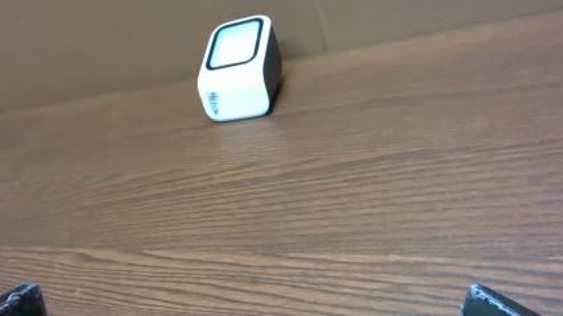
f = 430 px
How far off is the spot at 203,271 from whoever took this picture?
Answer:
345 mm
Which of these two is further from the camera: the spot at 373,42, the spot at 25,298?
Answer:
The spot at 373,42
Does the spot at 534,294 sit beyond the 190 mm mark from the camera? (yes/no)
Answer:
Yes
Which is nearest the camera out of the spot at 297,208 and the spot at 224,166?
Answer:
The spot at 297,208
Has the spot at 538,111 got more than 670 mm of space between it and the camera? (yes/no)
Answer:
No
